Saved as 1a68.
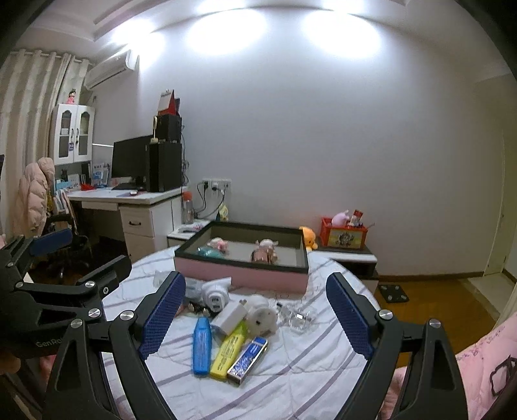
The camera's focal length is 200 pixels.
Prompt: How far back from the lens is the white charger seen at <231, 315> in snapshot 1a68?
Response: Depth: 0.26 m.

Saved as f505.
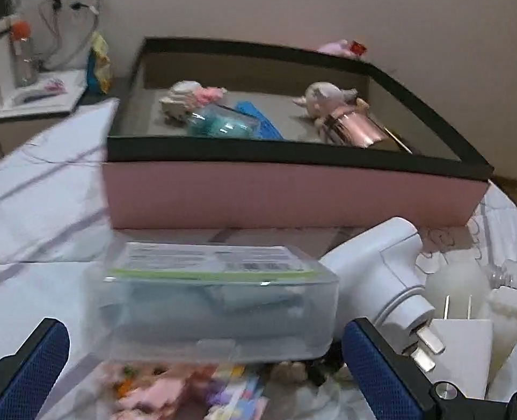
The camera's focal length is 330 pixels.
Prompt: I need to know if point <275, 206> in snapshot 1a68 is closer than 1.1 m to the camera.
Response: No.

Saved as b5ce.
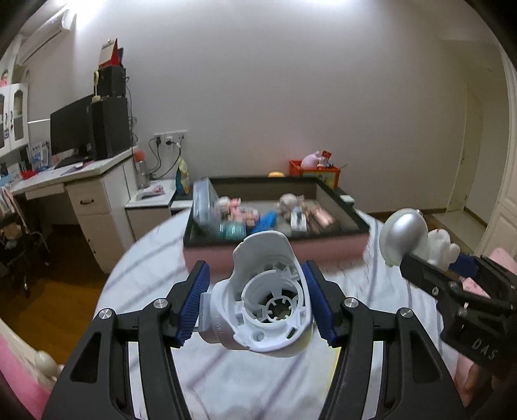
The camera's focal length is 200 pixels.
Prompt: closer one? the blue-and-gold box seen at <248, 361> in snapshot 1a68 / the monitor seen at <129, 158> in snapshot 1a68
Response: The closer one is the blue-and-gold box.

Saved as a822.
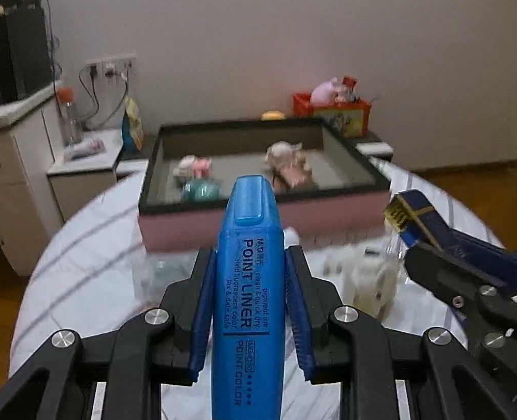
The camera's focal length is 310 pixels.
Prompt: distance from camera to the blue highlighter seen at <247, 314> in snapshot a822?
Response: Its depth is about 0.10 m.

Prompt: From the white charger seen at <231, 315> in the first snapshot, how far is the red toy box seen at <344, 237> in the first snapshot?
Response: That's roughly 1.24 m.

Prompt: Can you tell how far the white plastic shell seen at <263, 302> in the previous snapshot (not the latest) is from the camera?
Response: Looks like 0.10 m.

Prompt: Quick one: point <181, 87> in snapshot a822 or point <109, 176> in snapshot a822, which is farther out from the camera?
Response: Point <181, 87> in snapshot a822 is further.

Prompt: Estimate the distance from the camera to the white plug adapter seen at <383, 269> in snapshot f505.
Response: Somewhere near 0.13 m.

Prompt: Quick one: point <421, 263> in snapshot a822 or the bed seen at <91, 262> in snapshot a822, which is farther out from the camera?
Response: Looks like the bed seen at <91, 262> in snapshot a822.

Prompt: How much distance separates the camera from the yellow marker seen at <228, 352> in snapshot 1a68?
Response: 0.22 m or so.

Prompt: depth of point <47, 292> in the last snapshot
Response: Roughly 0.26 m from the viewpoint.

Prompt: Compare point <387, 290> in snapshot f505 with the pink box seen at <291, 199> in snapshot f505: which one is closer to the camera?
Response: Point <387, 290> in snapshot f505 is nearer the lens.

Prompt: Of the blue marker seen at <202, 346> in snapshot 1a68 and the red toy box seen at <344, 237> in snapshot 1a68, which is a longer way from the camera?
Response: I think the red toy box.

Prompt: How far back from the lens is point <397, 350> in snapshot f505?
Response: 0.12 m or so.

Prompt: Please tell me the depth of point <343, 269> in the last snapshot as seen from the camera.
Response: Maybe 0.26 m.

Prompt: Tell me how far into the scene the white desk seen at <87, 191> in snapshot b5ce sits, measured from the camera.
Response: Depth: 0.78 m.

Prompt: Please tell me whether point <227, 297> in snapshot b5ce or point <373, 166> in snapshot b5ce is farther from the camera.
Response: Farther: point <373, 166> in snapshot b5ce

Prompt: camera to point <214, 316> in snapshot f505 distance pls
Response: It's roughly 0.10 m from the lens.

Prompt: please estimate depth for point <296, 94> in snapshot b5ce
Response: It's about 1.21 m away.

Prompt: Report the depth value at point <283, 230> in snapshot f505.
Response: I'd estimate 0.20 m.

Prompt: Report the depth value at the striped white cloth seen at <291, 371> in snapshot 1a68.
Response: 0.20 m.

